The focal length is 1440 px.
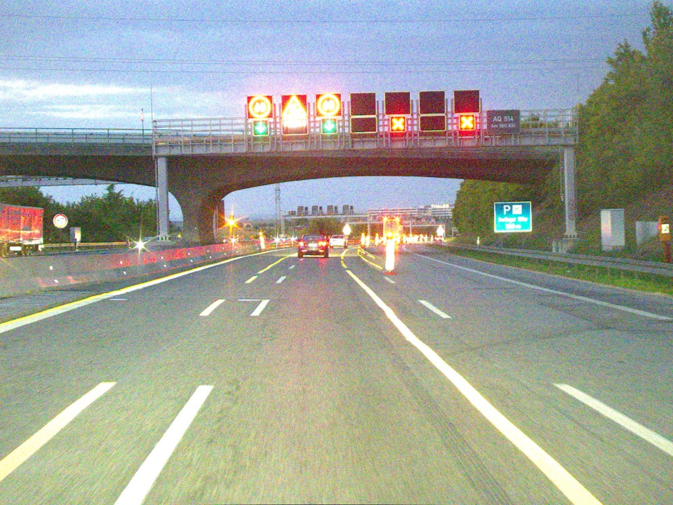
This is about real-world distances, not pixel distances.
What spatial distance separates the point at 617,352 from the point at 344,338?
4.15m

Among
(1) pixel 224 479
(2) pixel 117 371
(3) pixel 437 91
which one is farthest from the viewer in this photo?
(3) pixel 437 91

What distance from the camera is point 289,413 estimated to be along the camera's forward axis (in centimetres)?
1200

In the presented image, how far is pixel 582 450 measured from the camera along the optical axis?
10.1 meters

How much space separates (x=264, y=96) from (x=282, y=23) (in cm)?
388

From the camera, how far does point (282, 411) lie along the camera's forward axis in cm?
1228

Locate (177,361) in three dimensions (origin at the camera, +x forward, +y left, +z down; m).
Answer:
(16.91, 1.87, 1.27)

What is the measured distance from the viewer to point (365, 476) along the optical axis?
29.7 feet

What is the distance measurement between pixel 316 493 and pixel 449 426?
291 cm

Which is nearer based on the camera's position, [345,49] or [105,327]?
[105,327]

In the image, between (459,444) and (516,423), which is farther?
(516,423)

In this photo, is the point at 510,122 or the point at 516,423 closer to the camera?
the point at 516,423

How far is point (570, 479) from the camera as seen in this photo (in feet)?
29.4

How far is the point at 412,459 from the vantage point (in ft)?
31.8

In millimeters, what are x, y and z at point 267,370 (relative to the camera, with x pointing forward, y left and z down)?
(15920, 762, 1291)

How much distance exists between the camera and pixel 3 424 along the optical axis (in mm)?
11441

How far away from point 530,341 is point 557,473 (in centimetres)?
1134

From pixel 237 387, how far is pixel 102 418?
8.48 feet

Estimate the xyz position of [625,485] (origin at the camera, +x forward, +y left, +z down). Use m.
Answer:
(8.72, -1.74, 1.39)

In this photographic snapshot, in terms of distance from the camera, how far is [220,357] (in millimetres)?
17539

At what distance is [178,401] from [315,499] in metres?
4.84

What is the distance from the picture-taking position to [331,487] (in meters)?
8.66

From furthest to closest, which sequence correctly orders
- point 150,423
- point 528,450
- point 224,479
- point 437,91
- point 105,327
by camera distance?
point 437,91 > point 105,327 > point 150,423 > point 528,450 > point 224,479
